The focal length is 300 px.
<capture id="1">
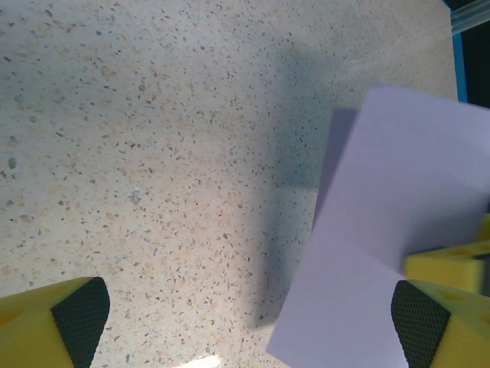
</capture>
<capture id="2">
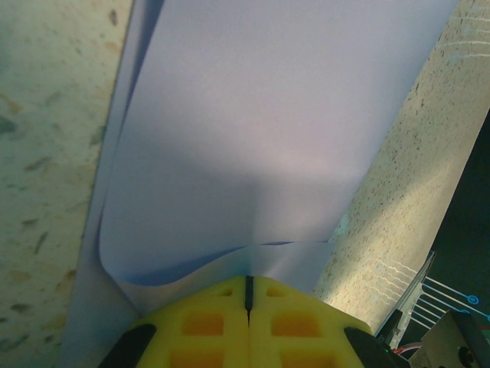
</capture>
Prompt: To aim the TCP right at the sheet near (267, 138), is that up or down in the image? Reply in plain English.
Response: Should be up.

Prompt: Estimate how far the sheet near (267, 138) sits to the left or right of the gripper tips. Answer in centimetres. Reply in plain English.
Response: Roughly 0.5 cm right for the sheet near (267, 138).

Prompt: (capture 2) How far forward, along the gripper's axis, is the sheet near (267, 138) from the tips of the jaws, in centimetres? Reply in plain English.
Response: Approximately 0.8 cm.

